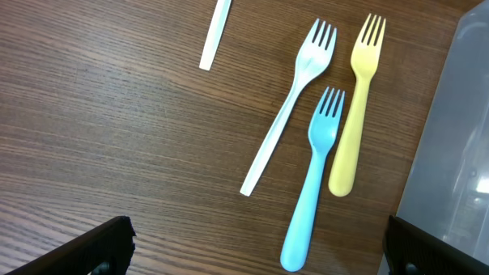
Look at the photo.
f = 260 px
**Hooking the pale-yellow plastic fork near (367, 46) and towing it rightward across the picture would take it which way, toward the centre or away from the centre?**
Away from the centre.

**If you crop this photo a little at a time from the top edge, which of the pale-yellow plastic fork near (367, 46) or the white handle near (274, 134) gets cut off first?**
The pale-yellow plastic fork.

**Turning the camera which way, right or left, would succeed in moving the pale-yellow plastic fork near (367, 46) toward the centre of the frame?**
Right.

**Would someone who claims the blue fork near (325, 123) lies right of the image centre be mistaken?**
No.

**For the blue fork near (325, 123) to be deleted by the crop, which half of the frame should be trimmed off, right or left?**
Right.

